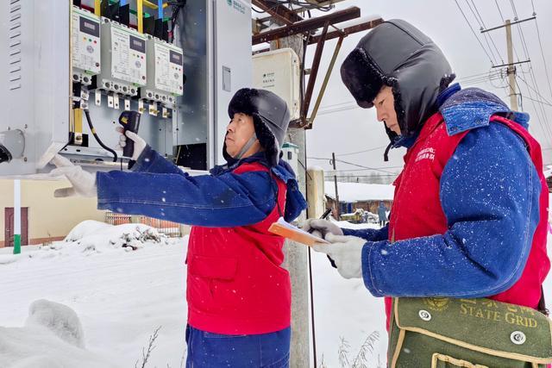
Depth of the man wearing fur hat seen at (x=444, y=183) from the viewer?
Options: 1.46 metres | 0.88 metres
1.46 metres
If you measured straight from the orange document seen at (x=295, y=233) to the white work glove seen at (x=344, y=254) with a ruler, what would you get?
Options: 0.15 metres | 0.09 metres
0.15 metres
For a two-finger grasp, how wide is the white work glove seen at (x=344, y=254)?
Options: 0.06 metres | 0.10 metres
0.10 metres
